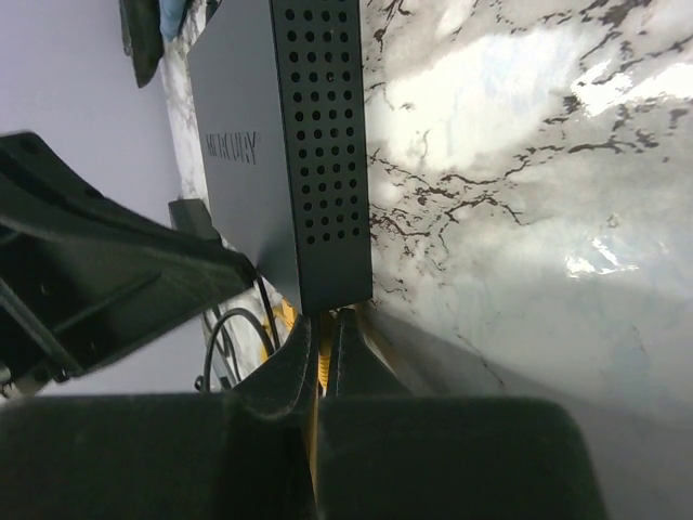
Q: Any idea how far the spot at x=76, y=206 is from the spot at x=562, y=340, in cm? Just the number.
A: 18.1
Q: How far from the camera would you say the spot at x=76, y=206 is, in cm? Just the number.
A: 17.1
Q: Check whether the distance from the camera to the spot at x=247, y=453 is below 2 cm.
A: no
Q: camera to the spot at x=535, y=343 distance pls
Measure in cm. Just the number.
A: 8.2
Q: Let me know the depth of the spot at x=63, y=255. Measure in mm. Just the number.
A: 167
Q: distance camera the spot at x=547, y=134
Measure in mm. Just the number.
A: 72
